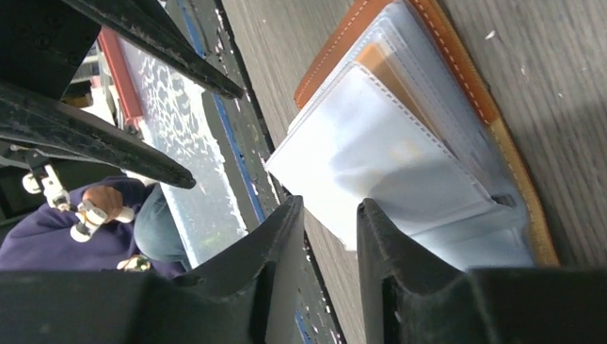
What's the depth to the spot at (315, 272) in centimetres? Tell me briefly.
27 cm.
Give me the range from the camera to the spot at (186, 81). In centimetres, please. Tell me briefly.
Estimated at 38 cm.
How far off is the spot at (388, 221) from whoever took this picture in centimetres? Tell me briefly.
12 cm, roughly.
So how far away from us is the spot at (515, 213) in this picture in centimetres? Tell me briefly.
Roughly 11 cm from the viewpoint.
